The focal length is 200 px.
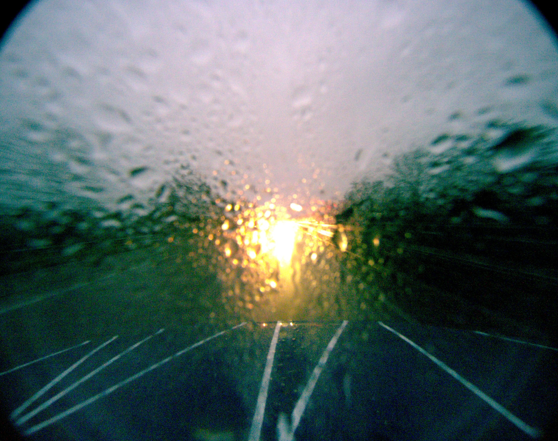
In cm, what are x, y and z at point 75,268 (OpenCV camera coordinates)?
(-819, 184, 786)

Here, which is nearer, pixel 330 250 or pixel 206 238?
pixel 330 250

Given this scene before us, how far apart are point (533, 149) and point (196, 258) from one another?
27.3 meters

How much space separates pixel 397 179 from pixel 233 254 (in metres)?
31.2

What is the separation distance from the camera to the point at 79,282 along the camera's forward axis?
6.01 meters

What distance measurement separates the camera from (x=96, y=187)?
43.3 feet

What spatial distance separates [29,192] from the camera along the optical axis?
1163cm

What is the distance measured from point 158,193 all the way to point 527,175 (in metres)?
44.2

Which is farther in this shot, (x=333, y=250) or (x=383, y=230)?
(x=333, y=250)

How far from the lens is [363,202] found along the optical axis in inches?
2129

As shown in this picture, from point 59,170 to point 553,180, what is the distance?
34844mm

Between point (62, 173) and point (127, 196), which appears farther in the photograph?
point (127, 196)

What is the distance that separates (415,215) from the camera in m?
29.4

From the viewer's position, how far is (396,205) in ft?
114

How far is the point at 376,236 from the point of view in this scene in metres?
6.50

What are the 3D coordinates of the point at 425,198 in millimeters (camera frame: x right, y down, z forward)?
(21168, -3468, 28543)

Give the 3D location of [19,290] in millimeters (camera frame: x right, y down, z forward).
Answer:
(-7199, 1855, 5407)

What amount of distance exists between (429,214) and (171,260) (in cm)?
3498

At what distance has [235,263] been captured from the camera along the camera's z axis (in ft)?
26.2

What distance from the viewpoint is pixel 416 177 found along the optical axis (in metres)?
27.9

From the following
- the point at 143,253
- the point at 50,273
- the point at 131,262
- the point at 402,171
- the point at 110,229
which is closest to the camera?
the point at 50,273

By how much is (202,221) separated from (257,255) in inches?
1082

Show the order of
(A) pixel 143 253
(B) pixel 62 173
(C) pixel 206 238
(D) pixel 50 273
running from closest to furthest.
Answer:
(D) pixel 50 273
(A) pixel 143 253
(B) pixel 62 173
(C) pixel 206 238
